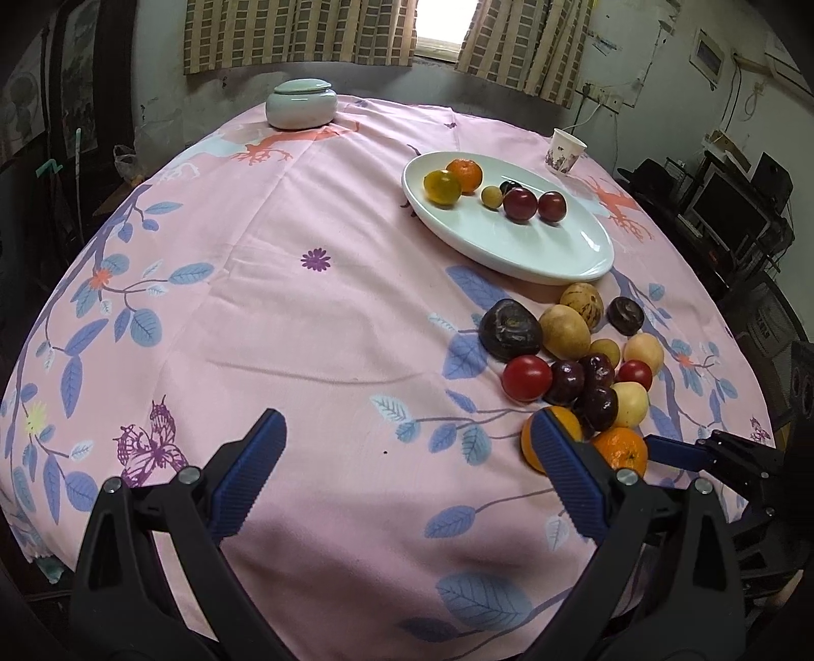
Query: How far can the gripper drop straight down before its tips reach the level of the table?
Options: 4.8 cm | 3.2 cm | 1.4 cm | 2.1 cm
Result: 4.8 cm
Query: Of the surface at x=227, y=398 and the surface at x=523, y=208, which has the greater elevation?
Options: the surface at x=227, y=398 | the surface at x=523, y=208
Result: the surface at x=523, y=208
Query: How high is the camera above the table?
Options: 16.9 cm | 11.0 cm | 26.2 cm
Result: 16.9 cm
